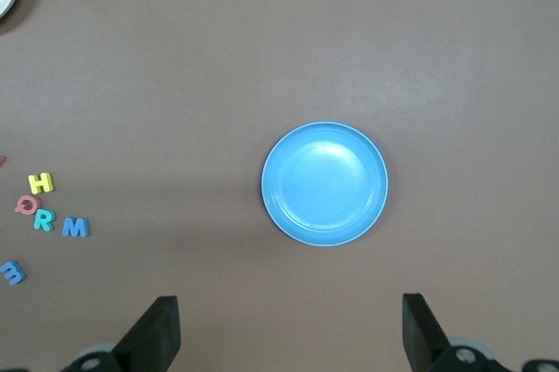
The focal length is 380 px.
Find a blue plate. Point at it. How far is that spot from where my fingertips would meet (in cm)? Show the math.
Where the fingertips would meet: pixel (291, 299), depth ~ 16.4 cm
Blue plate: pixel (324, 174), depth ~ 61.6 cm
Ahead = object depth - fingertip depth = 61.6 - 16.4 = 45.2 cm
Right of the fingertips ~ 2.4 cm
Down from the fingertips ~ -3.9 cm
Straight-line distance = sqrt(ahead**2 + right**2 + down**2) = sqrt(45.2**2 + 2.4**2 + (-3.9)**2) = 45.4 cm
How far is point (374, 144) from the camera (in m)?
0.616
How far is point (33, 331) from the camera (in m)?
0.645
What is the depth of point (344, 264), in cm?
63.2
